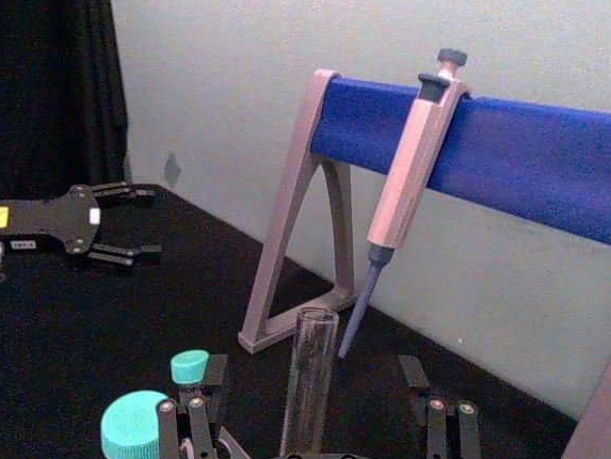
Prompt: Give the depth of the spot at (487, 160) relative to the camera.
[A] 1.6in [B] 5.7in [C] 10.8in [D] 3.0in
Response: C

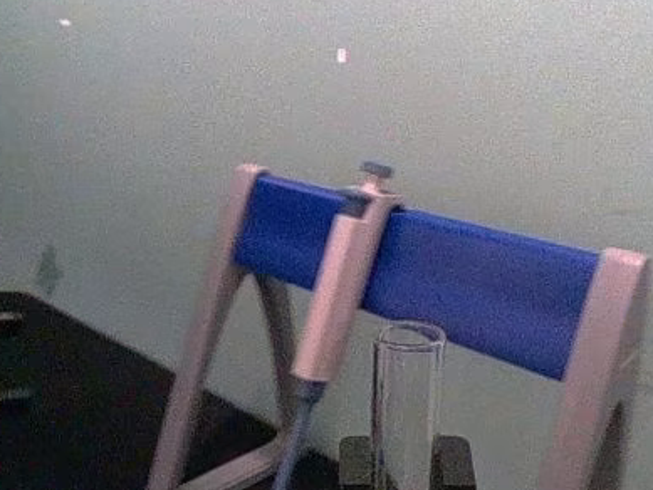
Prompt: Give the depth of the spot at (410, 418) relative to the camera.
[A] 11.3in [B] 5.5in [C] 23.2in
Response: B

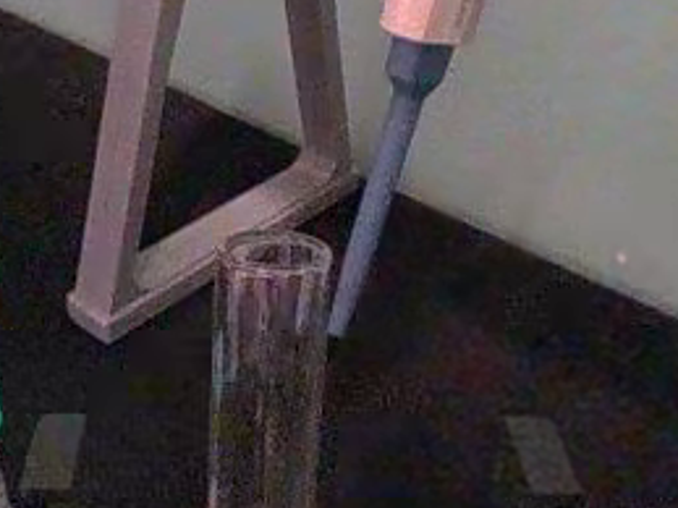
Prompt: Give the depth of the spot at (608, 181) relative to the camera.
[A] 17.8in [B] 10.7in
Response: A

